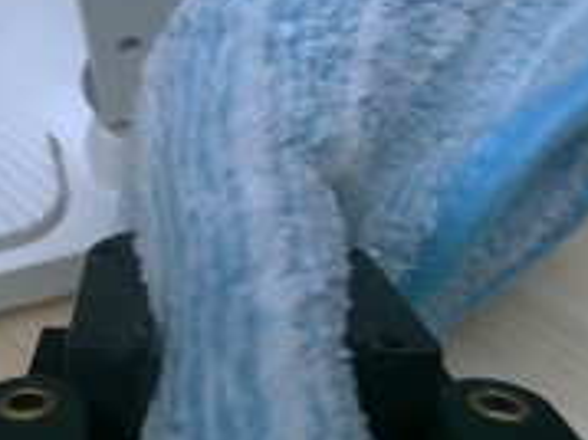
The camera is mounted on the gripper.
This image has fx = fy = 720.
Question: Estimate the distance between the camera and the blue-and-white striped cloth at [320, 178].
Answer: Looks like 8.9 cm.

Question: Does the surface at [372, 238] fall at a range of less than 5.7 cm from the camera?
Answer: no

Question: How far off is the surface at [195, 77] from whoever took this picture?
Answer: Somewhere near 8.8 cm.

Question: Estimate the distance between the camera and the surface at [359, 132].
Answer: It's roughly 9.1 cm from the lens.

